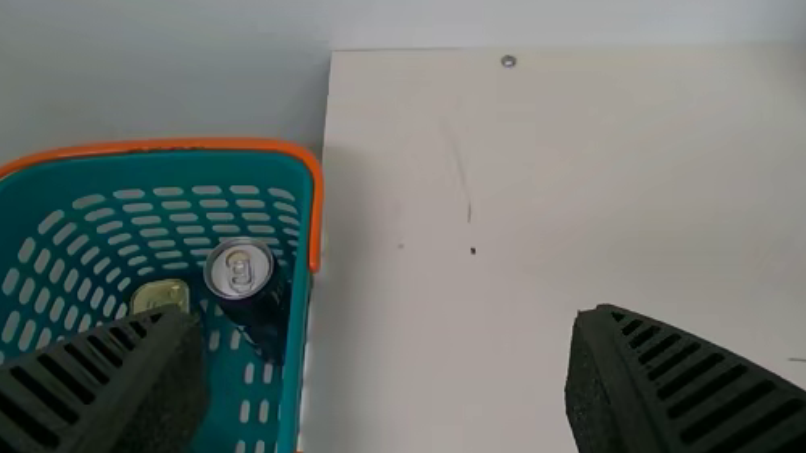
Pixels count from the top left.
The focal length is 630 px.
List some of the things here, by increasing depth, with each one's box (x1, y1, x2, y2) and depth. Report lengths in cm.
dark soda can: [203, 237, 290, 366]; 48.6 cm
gold can: [131, 279, 190, 314]; 59.5 cm

